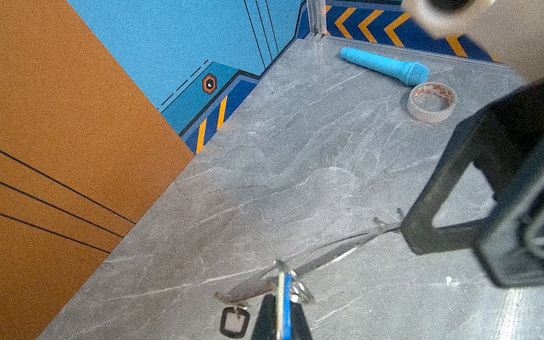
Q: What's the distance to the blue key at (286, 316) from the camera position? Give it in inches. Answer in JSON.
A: {"estimate_in": 3.1}
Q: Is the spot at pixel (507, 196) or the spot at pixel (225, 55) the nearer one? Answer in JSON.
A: {"estimate": "spot at pixel (507, 196)"}
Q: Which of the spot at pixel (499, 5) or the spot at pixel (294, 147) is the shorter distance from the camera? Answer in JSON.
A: {"estimate": "spot at pixel (499, 5)"}
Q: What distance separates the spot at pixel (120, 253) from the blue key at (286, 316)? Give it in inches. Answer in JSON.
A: {"estimate_in": 22.6}
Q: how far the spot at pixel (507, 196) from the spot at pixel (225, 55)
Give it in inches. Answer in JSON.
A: {"estimate_in": 24.3}
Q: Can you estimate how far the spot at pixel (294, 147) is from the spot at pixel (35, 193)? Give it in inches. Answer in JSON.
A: {"estimate_in": 18.6}
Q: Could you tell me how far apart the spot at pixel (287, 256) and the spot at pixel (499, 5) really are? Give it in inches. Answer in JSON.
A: {"estimate_in": 15.8}
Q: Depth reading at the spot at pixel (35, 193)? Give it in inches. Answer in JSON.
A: {"estimate_in": 15.5}
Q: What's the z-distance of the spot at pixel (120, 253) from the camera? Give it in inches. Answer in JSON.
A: {"estimate_in": 20.7}
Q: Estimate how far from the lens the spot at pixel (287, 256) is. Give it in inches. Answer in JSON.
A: {"estimate_in": 16.9}
